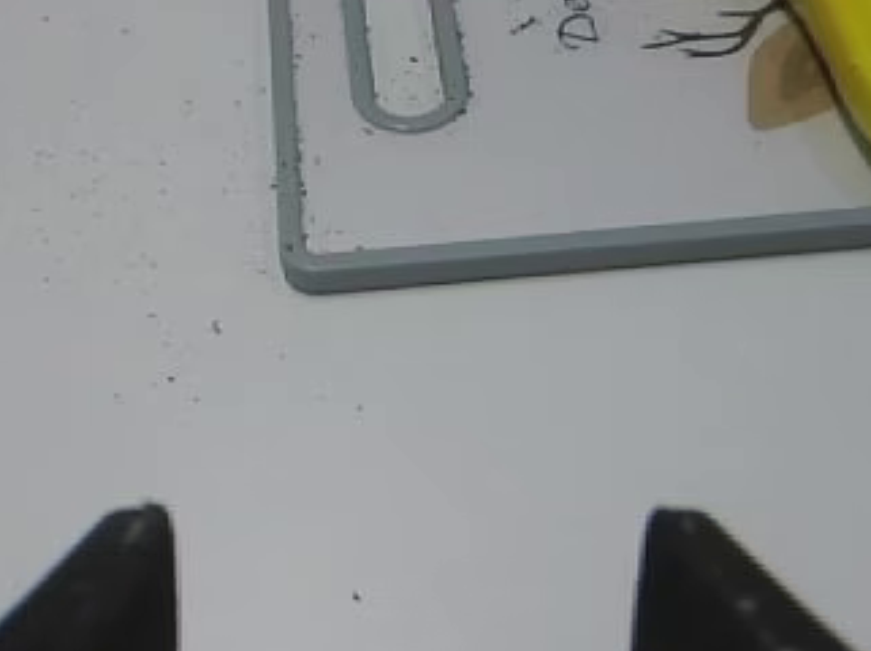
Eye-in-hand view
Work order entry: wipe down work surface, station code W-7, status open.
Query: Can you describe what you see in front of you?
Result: I see a pale surface scattered with small dark specks, with part of a white board with a grey rim and a grey-edged slot at the top. A drawing of bare branches and a bit of handwriting are on the board, and something yellow and a tan patch show at the upper right. My two dark gripper fingers appear blurred at the bottom corners.
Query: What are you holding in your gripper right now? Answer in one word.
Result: Nothing
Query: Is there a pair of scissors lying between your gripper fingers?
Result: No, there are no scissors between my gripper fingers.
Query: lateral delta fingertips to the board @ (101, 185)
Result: left: 9.9 cm
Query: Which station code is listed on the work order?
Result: The station code listed is W-7.
